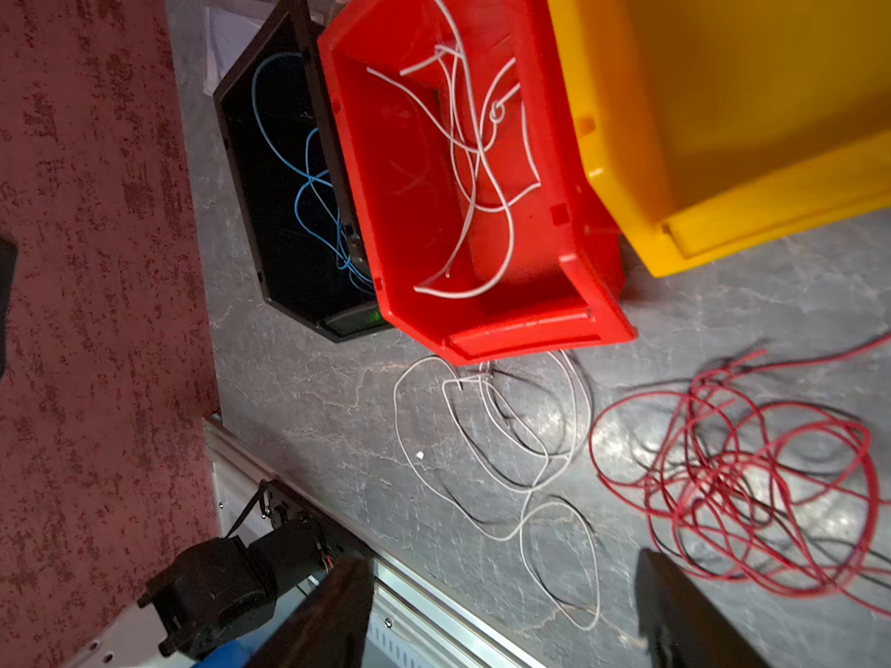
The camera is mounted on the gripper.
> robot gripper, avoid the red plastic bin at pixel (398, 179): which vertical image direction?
down
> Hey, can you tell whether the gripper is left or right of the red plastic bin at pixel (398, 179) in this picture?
right
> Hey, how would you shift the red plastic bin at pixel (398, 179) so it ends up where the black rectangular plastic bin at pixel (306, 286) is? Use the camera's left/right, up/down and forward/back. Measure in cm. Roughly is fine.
left: 9 cm, down: 5 cm, forward: 8 cm
